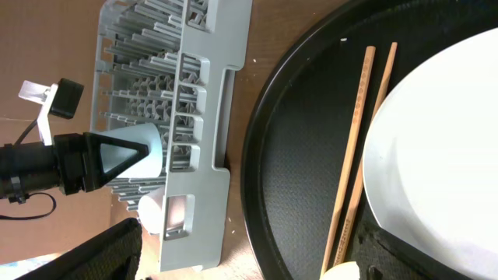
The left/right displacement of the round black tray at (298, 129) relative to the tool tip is 2.4 inches to the right.
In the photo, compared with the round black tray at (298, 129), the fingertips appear lower.
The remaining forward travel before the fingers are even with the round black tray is 8.2 inches.
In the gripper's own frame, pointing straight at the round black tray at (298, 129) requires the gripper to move down.
